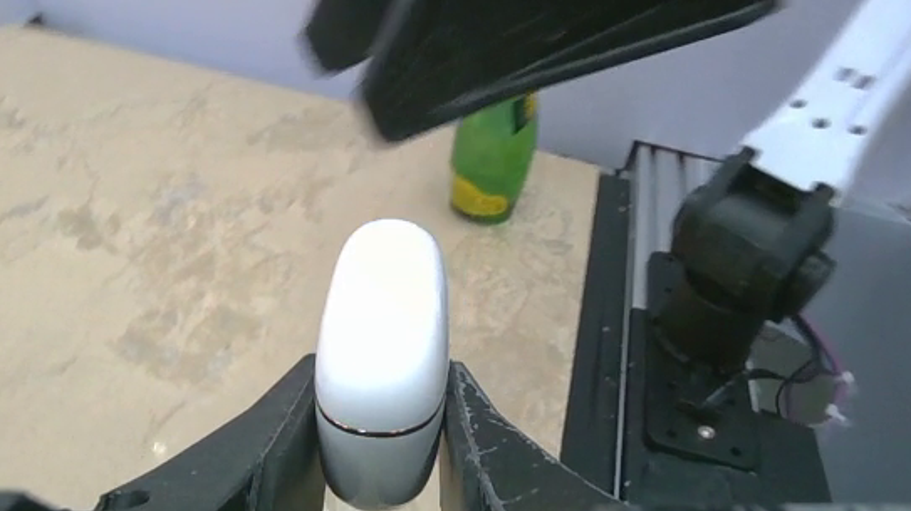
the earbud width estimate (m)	0.022
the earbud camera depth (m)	0.109
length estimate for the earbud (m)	0.055
